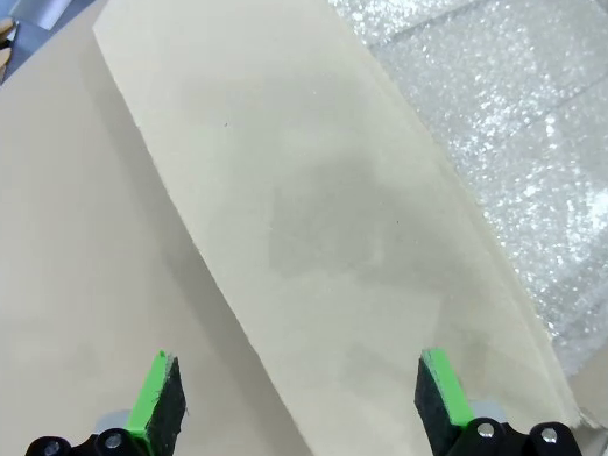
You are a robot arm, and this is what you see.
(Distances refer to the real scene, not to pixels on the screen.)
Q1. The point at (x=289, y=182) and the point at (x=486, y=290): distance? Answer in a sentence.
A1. distance from the point at (x=289, y=182) to the point at (x=486, y=290) is roughly 93mm

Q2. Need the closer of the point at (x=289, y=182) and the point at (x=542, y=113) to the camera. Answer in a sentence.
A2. Between the point at (x=289, y=182) and the point at (x=542, y=113), the lens is nearest to the point at (x=289, y=182).

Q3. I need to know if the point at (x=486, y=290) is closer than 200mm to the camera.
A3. Yes

